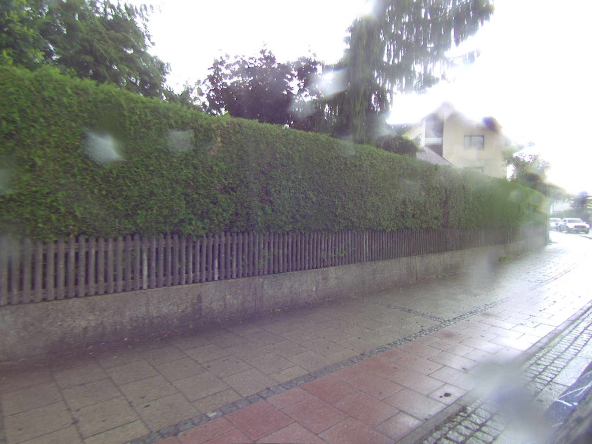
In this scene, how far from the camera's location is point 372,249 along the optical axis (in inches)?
271

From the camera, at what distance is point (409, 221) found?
24.9ft

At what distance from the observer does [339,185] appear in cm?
599

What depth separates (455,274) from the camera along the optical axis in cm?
881

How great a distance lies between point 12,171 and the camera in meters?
3.05

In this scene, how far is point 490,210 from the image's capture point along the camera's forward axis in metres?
11.1

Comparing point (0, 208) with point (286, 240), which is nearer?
point (0, 208)

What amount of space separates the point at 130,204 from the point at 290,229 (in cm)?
234

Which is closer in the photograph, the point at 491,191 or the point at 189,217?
the point at 189,217

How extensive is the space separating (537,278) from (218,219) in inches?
304

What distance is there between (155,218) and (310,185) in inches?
95.1

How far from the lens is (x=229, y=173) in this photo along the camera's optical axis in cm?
455

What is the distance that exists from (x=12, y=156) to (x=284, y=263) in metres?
3.43

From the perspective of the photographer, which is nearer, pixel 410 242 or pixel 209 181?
pixel 209 181

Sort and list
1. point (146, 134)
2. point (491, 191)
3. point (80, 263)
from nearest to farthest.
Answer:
point (80, 263) → point (146, 134) → point (491, 191)

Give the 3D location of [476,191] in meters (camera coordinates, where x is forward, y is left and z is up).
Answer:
(10.34, -4.90, 0.81)

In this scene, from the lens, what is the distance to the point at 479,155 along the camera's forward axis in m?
35.8

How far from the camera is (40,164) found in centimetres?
317

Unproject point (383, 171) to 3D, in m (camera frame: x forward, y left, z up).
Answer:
(6.91, -1.61, 0.90)

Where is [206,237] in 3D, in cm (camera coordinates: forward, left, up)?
(440, 109, -18)

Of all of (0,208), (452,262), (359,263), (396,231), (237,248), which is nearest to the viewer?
(0,208)

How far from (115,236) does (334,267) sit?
3455 mm

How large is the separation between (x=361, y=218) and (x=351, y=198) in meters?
0.51
